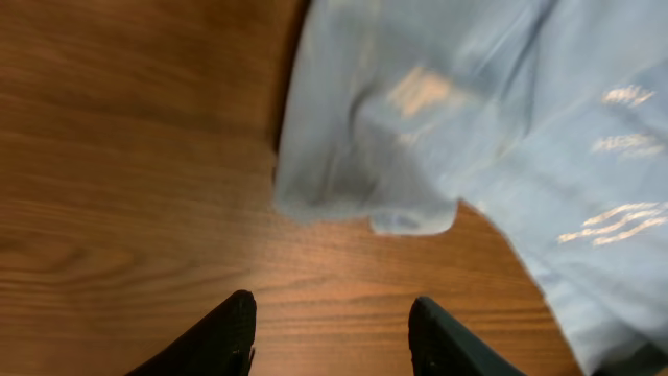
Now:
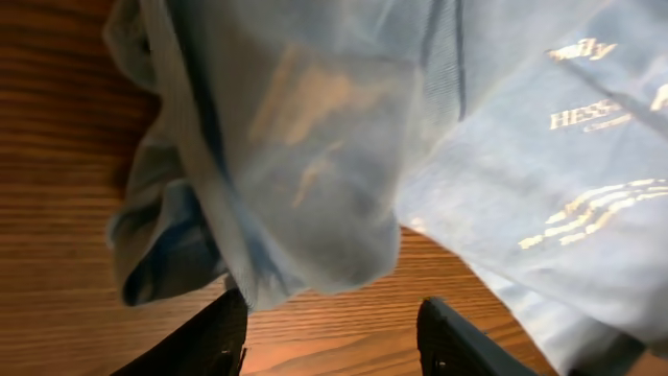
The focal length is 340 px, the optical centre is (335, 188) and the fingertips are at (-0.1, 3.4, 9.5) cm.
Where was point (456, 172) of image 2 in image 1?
[518, 173]
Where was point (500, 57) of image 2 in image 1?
[559, 96]
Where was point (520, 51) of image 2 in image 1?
[573, 94]
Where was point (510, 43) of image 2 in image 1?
[566, 89]
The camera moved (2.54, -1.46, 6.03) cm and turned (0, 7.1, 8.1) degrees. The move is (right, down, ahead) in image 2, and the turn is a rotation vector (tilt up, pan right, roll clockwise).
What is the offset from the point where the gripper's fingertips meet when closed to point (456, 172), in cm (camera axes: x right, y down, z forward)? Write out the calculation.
Match in image 1: (518, 173)
Lens distortion: small
Without the rotation = (518, 173) rotated by (0, -7.1, -8.1) degrees = (463, 152)
Shift in y = 152 - 172 = -20 px
Pixels from centre = 152 - 188 = -36 px
Depth = (focal length × move down - pixels from centre × move ahead) / shift = (340 × (-1.46) - (-36) × 6.03) / (-20) = (-496.4 - (-217.08)) / (-20) = -279.32 / (-20) = 14.0 cm
Right of the camera = (x - centre x) × depth / focal length = (456 - 335) × 14.0 / 340 = 5.0 cm
Down from the camera = (y - centre y) × depth / focal length = (172 - 188) × 14.0 / 340 = -0.7 cm
From the fingertips = (right, down, depth) - fingertips = (5.0, -0.7, 14.0) - (-0.1, 3.4, 9.5) = (5.1, -4.1, 4.5) cm
Between the fingers? no
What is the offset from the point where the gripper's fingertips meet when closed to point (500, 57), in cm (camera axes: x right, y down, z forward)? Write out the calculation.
Match in image 1: (559, 96)
Lens distortion: small
Without the rotation = (559, 96) rotated by (0, -7.1, -8.1) degrees = (489, 76)
Shift in y = 76 - 57 = 19 px
Pixels from centre = 76 - 188 = -112 px
Depth = (focal length × move down - pixels from centre × move ahead) / shift = (340 × (-1.46) - (-112) × 6.03) / 19 = (-496.4 - (-675.36)) / 19 = 178.96 / 19 = 9.4 cm
Right of the camera = (x - centre x) × depth / focal length = (500 - 335) × 9.4 / 340 = 4.6 cm
Down from the camera = (y - centre y) × depth / focal length = (57 - 188) × 9.4 / 340 = -3.6 cm
From the fingertips = (right, down, depth) - fingertips = (4.6, -3.6, 9.4) - (-0.1, 3.4, 9.5) = (4.7, -7.0, -0.1) cm
Between the fingers? no
